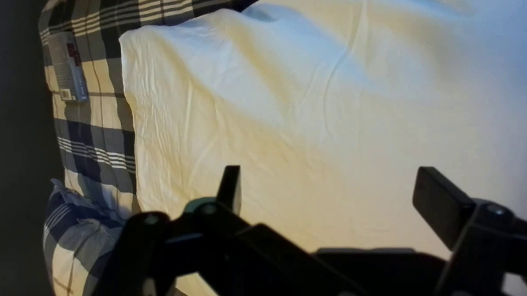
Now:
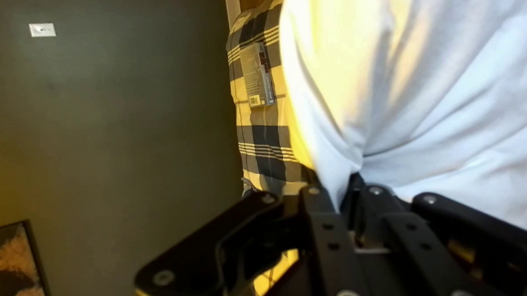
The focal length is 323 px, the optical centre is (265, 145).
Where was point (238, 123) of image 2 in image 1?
[55, 115]
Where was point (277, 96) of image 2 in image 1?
[90, 93]
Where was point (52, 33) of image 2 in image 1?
out of view
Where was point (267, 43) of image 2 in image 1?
[75, 34]
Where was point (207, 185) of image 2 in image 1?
[43, 173]
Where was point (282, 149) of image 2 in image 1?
[95, 149]
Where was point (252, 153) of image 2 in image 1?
[69, 150]
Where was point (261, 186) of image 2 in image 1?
[81, 187]
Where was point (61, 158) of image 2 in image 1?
out of view
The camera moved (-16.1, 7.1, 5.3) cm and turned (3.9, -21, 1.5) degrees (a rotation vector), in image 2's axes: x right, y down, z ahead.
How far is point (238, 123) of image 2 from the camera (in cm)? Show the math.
Match in image 1: (55, 115)
Lens distortion: small
Without the rotation = (55, 115) rotated by (-3.9, 21, -1.5) degrees = (196, 143)
Shift in x = 196 - 238 = -42 px
Pixels from centre = 196 - 265 = -69 px
Depth = (focal length · move right - pixels from centre · move ahead) / shift = (323 · (-16.1) - (-69) · 5.3) / (-42) = (-5200.3 - (-365.7)) / (-42) = -4834.6 / (-42) = 115.1 cm
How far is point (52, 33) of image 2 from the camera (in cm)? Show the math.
Match in image 1: out of view, so can't triangulate
Depth ≈ 192.1 cm
